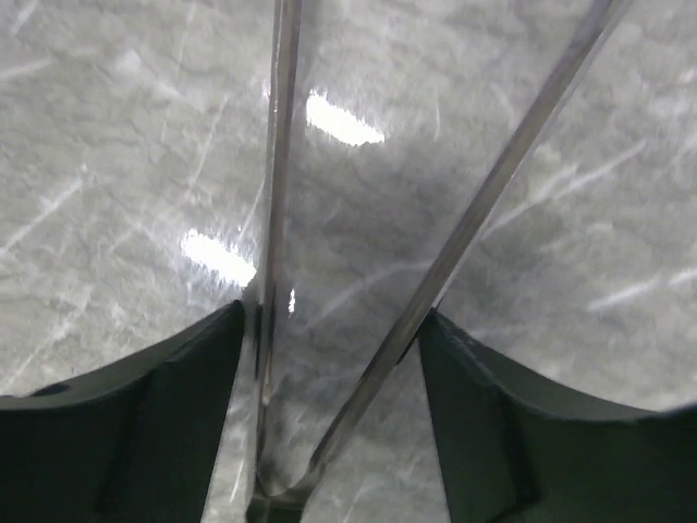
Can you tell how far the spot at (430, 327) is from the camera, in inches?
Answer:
5.1 inches
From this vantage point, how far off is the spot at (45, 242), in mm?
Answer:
155 millimeters
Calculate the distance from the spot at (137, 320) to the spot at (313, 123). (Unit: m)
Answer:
0.097 meters
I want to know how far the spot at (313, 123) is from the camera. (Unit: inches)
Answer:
5.6 inches
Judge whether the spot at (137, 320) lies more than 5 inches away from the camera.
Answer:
Yes
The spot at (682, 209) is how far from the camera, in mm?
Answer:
142 millimeters
